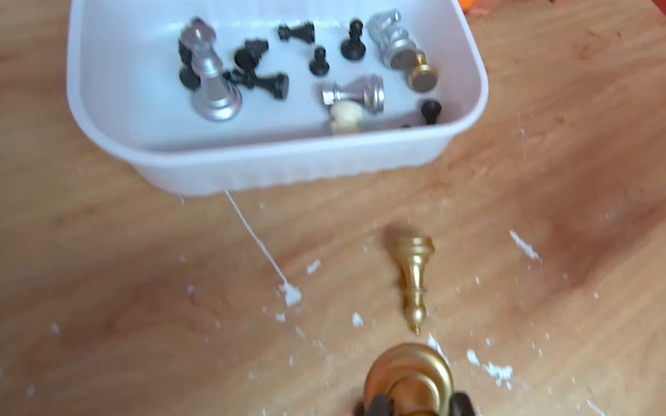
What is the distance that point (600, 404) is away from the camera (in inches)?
9.74

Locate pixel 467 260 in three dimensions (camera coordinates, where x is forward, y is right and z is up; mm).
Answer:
(281, 100, -36)

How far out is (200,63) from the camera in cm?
26.6

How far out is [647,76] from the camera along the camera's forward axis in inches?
14.87

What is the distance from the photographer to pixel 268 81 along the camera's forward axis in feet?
1.017

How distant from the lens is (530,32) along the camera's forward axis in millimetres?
383

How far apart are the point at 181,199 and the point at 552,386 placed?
0.272 metres

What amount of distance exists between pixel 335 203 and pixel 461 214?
95 mm

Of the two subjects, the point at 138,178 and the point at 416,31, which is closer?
the point at 138,178

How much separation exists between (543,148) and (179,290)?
0.298 metres

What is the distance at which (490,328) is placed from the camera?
264 mm

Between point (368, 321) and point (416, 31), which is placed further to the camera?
point (416, 31)

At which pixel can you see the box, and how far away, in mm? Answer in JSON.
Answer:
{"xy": [276, 165], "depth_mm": 253}

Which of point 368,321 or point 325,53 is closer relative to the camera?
point 368,321

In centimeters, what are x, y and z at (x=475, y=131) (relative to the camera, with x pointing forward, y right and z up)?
(32.8, 12.4, 6.3)

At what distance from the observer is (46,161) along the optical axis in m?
0.290

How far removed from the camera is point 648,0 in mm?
432

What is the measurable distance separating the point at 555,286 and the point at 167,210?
0.273 metres
